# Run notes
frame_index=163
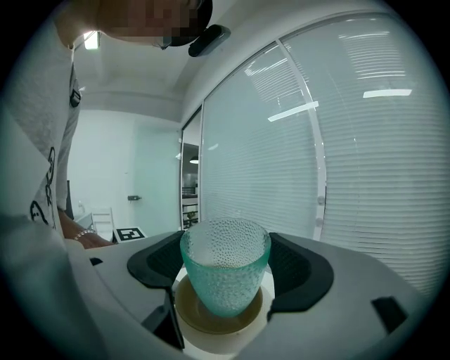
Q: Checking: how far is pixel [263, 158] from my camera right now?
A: 0.618 m.
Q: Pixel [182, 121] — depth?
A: 1.866 m.
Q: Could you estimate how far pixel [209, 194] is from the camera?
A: 1.050 m.
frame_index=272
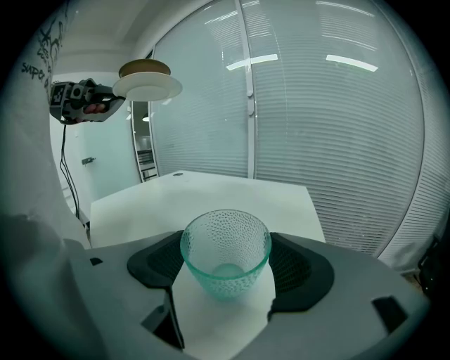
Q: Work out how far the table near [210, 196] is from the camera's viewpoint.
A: 0.361 m.
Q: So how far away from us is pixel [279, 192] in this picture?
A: 0.366 m.
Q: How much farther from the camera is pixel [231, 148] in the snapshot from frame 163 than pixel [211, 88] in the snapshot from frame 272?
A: 0.272 m.
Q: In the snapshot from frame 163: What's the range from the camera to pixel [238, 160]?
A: 0.775 m.
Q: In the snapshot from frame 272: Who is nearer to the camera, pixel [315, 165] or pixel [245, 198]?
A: Pixel [245, 198].
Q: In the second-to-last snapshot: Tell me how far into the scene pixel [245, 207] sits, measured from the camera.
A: 0.714 m.
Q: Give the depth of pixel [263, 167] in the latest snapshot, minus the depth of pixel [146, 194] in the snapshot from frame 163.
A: -0.994 m.
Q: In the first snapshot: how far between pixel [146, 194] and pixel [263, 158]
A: 1.874 m.
